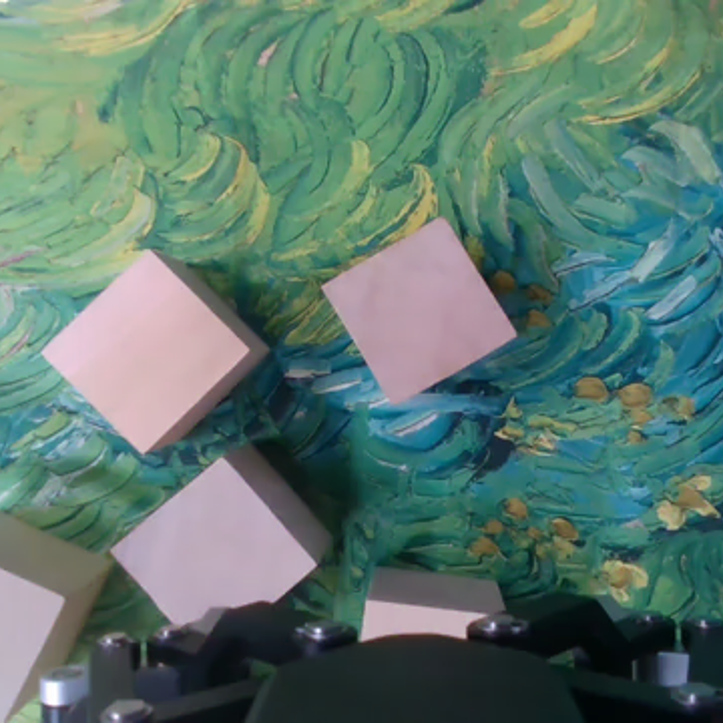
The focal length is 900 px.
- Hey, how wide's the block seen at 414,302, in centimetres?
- 5.6 cm
